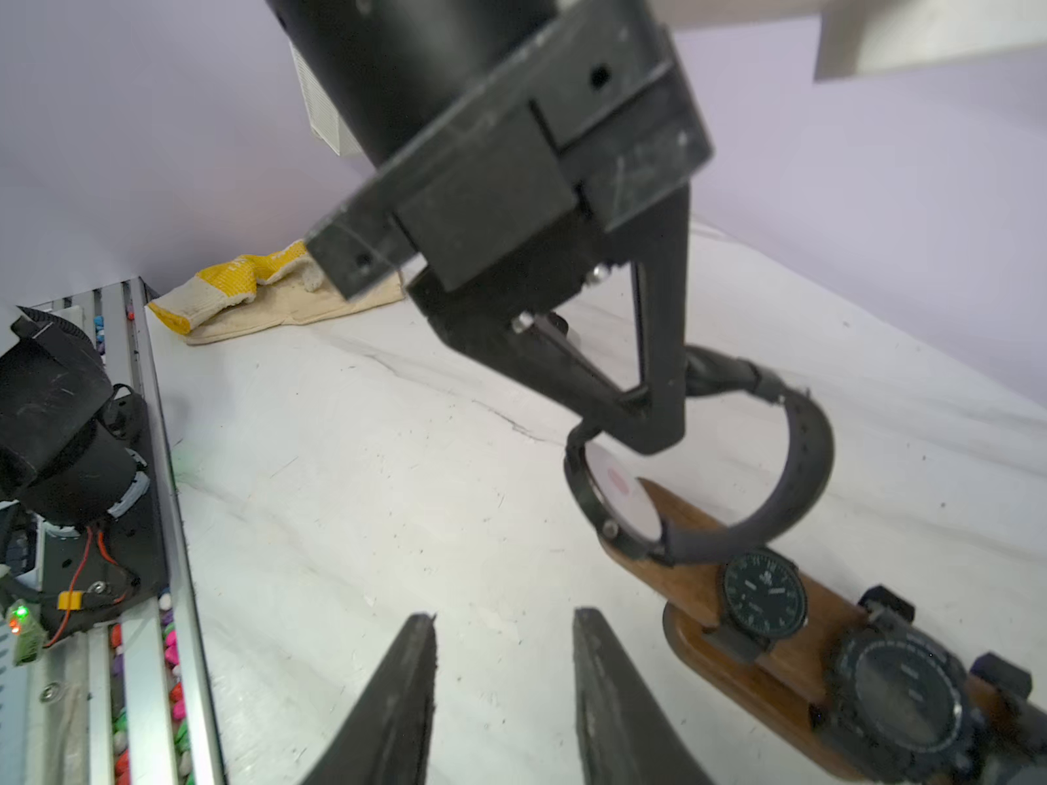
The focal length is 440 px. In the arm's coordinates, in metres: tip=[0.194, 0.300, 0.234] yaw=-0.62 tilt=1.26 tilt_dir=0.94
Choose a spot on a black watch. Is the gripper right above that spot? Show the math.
Black watch: at (902, 721)
Going straight down, the gripper lands at: (491, 775)
Gap right in the image ≈ 0.173 m
Gap up in the image ≈ 0.008 m
Image right, in the arm's axes = (cos(yaw), sin(yaw)) = (cos(-0.62), sin(-0.62)) = (0.814, -0.581)
Image up, in the arm's axes = (-sin(yaw), cos(yaw)) = (0.581, 0.814)
Move = gap right × image right + gap up × image up = 0.173 × (0.814, -0.581) + 0.008 × (0.581, 0.814) = (0.145, -0.094) m
Goal = tip + move = (0.194, 0.300) + (0.145, -0.094) = (0.339, 0.206) m
Length of the move = √(0.145² + (-0.094)²) = 0.173 m
Lined up (within 0.02 m)? 0.173 ≥ 0.02, so no
